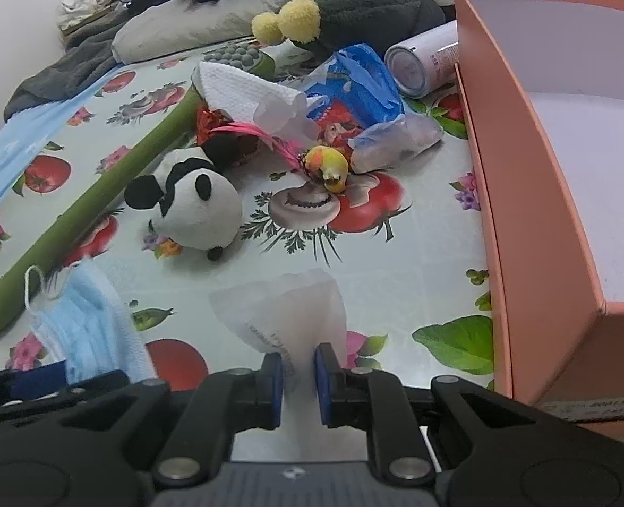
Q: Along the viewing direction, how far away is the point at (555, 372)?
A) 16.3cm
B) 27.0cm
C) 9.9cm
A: C
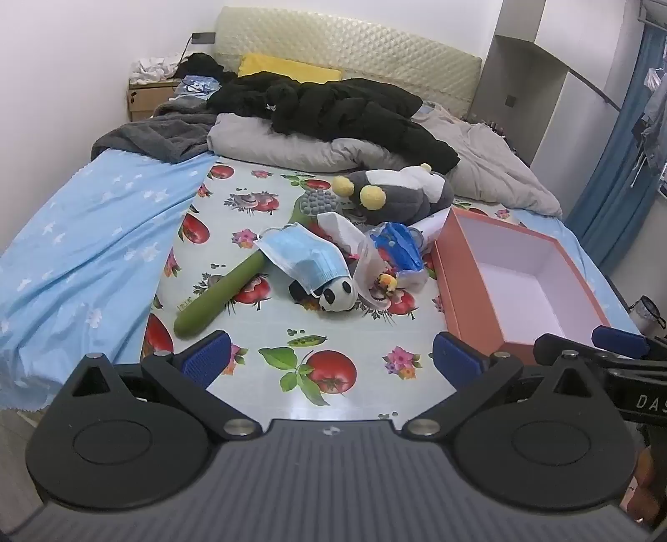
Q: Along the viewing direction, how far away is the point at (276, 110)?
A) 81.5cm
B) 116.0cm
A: A
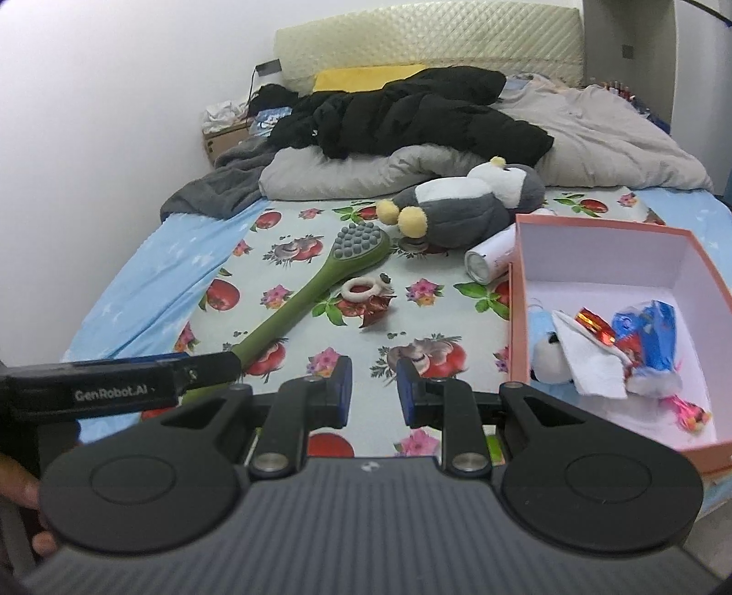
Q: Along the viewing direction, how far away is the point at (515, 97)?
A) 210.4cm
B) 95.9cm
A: B
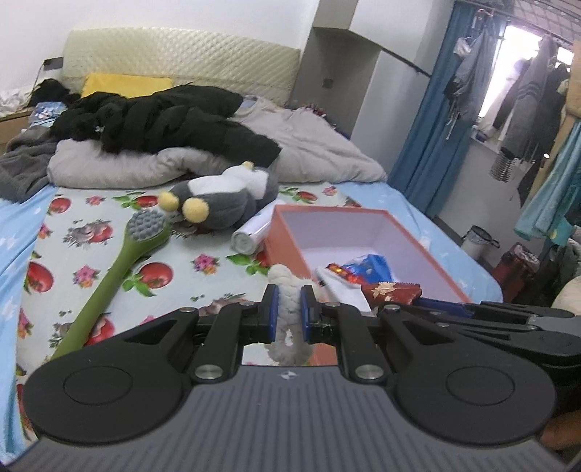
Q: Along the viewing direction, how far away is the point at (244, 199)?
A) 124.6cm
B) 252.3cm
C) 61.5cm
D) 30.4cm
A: C
